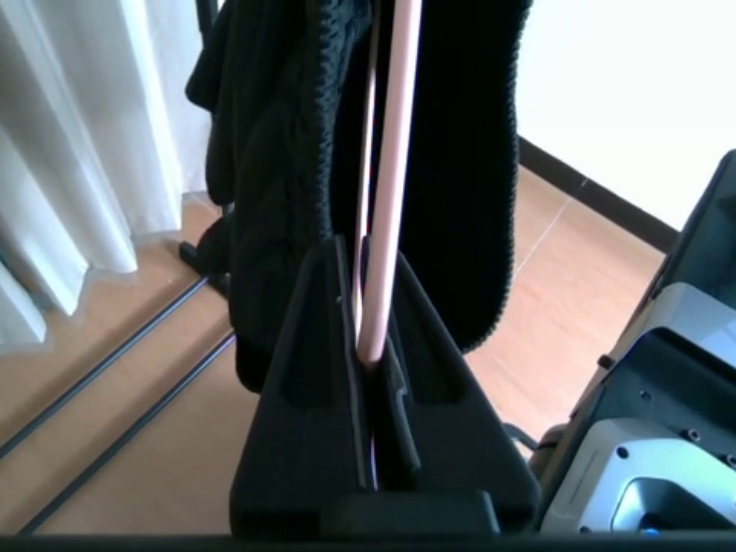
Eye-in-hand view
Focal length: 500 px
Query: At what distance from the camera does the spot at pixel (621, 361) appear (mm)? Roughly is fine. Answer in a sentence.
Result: Judging by eye, the spot at pixel (621, 361) is 398 millimetres from the camera.
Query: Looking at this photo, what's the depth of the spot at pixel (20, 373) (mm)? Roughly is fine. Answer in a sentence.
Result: Seen from the camera, the spot at pixel (20, 373) lies at a depth of 1016 millimetres.
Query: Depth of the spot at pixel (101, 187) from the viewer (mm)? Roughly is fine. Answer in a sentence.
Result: From the viewpoint of this photo, the spot at pixel (101, 187) is 914 millimetres away.
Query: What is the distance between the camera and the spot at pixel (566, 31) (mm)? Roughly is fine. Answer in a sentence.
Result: The scene depth at the spot at pixel (566, 31) is 1334 millimetres.
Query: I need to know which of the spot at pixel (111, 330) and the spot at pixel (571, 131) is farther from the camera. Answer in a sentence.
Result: Of the spot at pixel (111, 330) and the spot at pixel (571, 131), the one farther from the camera is the spot at pixel (571, 131).
